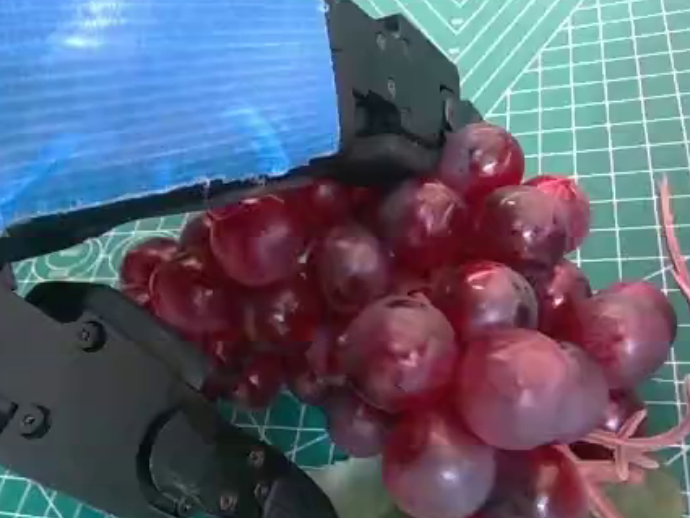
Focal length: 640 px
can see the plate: nope
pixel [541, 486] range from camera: 94 millimetres
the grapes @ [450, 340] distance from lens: 94 millimetres
